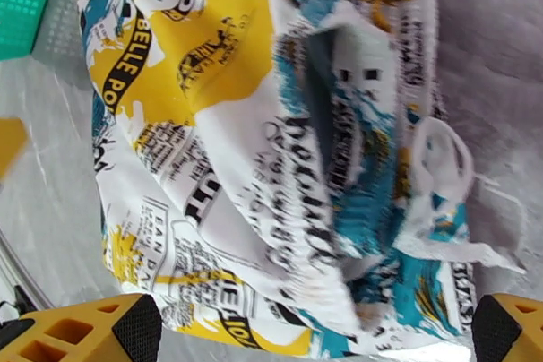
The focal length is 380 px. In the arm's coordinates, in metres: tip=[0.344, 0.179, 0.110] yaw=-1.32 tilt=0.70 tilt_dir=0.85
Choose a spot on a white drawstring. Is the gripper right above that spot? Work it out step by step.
White drawstring: at (440, 162)
Where the gripper would land: (395, 257)
Gap right in the picture ≈ 0.020 m
Gap up in the picture ≈ 0.041 m
Picture right, in the arm's axes = (cos(yaw), sin(yaw)) = (cos(-1.32), sin(-1.32)) = (0.248, -0.969)
Picture up, in the arm's axes = (-sin(yaw), cos(yaw)) = (0.969, 0.248)
Move = gap right × picture right + gap up × picture up = 0.020 × (0.248, -0.969) + 0.041 × (0.969, 0.248) = (0.045, -0.009) m
Target = tip + move = (0.344, 0.179) + (0.045, -0.009) = (0.389, 0.170) m
Length of the move = √(0.045² + (-0.009)²) = 0.046 m
Lined up (within 0.02 m)? 0.046 ≥ 0.02, so no
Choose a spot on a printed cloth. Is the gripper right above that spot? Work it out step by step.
Printed cloth: at (258, 28)
Where the gripper would land: (395, 257)
Gap right in the picture ≈ -0.053 m
Gap up in the picture ≈ 0.102 m
Picture right, in the arm's axes = (cos(yaw), sin(yaw)) = (cos(-1.32), sin(-1.32)) = (0.248, -0.969)
Picture up, in the arm's axes = (-sin(yaw), cos(yaw)) = (0.969, 0.248)
Move = gap right × picture right + gap up × picture up = -0.053 × (0.248, -0.969) + 0.102 × (0.969, 0.248) = (0.086, 0.077) m
Target = tip + move = (0.344, 0.179) + (0.086, 0.077) = (0.430, 0.256) m
Length of the move = √(0.086² + 0.077²) = 0.115 m
Lined up (within 0.02 m)? 0.115 ≥ 0.02, so no
